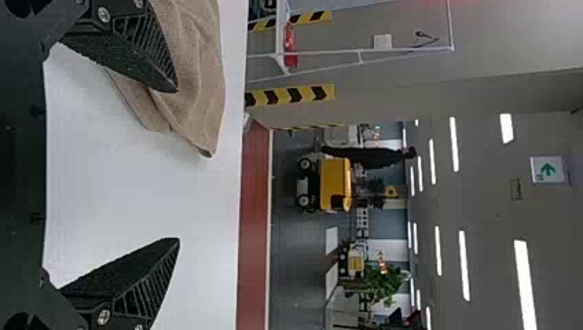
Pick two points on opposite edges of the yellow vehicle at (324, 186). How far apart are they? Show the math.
Actual size: about 71.8 cm
Edges: (324, 158), (324, 209)
Apparent size = 209 - 158 = 51 px
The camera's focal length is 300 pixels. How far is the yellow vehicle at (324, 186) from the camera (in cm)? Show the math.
Distance from the camera = focal length * actual size / apparent size = 300 * 71.8 / 51 = 422.4 cm
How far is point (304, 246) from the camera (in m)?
4.69
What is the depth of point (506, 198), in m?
3.77
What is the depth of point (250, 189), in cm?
271.4
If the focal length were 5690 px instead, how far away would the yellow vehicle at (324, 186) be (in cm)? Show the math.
Distance from the camera = focal length * actual size / apparent size = 5690 * 71.8 / 51 = 8010.6 cm
